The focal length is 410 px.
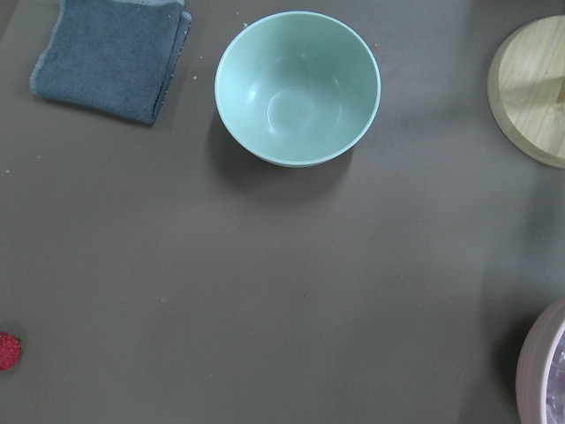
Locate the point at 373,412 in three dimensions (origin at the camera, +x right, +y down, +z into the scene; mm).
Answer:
(75, 168, 341)

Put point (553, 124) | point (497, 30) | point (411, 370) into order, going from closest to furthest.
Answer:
point (411, 370)
point (553, 124)
point (497, 30)

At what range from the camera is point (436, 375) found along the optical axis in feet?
1.130

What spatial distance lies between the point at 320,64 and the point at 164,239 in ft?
0.700

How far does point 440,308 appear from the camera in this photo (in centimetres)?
35.4

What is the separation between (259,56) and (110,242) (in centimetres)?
21.4

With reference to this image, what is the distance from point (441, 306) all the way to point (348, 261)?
0.089 m

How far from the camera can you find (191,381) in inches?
13.67

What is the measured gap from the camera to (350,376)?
0.346 m

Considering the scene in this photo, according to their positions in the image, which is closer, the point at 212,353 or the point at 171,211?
the point at 212,353

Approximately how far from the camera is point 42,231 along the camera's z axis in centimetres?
37.2

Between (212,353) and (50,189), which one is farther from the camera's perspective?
(50,189)

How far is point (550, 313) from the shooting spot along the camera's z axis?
28.6 centimetres

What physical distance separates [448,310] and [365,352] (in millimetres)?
82

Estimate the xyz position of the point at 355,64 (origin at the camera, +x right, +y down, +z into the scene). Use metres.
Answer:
(0.061, -0.125, 0.349)

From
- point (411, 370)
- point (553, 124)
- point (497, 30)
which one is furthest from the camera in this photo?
point (497, 30)

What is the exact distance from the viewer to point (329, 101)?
376 millimetres

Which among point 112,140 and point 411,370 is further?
point 112,140

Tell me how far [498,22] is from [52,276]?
0.485m

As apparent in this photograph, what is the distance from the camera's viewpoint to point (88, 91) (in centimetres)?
38.3

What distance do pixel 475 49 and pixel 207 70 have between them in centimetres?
26.0

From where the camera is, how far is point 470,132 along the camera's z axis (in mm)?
381

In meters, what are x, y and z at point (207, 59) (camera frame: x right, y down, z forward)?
(-0.075, -0.148, 0.399)
